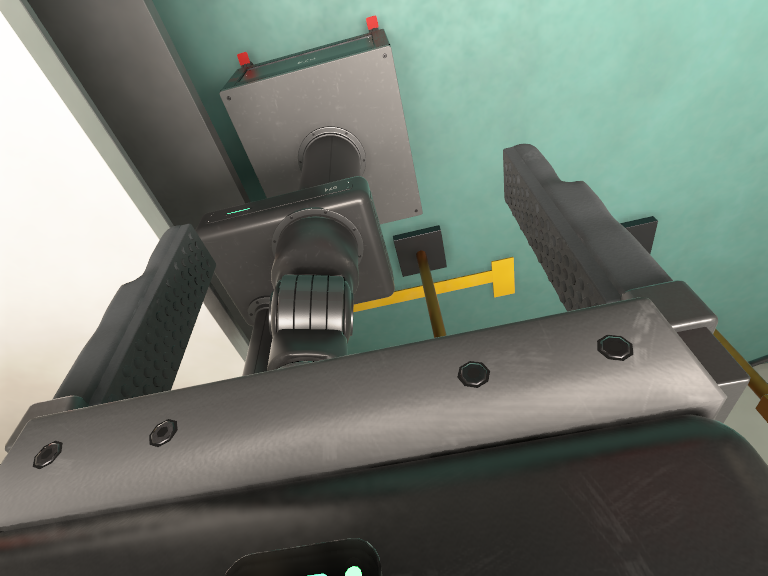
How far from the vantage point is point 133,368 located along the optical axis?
10.7 cm

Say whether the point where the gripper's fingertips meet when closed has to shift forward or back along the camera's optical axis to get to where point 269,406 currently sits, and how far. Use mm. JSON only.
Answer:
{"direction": "back", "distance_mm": 84}

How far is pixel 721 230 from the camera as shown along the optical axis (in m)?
1.88

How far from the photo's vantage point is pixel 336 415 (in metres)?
0.06

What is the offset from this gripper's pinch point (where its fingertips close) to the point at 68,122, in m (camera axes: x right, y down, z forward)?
(-0.437, -0.208, 0.449)

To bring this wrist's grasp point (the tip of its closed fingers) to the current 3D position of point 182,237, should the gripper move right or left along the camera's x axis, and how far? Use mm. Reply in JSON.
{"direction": "left", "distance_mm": 56}

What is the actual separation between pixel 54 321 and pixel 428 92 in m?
1.23

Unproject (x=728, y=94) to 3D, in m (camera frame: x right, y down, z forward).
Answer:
(1.218, -0.684, 1.491)

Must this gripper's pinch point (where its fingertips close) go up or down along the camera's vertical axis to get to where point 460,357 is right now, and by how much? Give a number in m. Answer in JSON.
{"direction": "down", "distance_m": 0.039}

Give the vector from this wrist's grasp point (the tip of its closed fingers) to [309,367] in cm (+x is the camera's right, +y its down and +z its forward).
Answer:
(0.0, 4.1, -8.0)

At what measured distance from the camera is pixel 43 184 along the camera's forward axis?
25.83 inches

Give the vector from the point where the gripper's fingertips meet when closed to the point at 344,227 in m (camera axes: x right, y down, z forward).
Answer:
(-0.059, -0.082, 0.611)

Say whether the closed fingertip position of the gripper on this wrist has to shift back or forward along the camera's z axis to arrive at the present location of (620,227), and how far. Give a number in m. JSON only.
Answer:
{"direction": "back", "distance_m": 0.053}

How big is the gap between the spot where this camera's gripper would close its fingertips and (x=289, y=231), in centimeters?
60.7

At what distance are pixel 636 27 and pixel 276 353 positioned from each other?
59.94 inches

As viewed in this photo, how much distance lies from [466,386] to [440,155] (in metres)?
1.59

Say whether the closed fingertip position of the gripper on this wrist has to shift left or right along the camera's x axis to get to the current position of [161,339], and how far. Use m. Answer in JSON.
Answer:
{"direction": "left", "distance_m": 0.051}

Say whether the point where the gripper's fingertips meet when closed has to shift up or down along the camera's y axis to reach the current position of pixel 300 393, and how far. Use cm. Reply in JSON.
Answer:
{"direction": "down", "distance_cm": 4.5}

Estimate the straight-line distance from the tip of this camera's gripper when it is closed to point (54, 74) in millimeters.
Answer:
667

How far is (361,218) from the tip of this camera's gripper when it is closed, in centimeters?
62.7
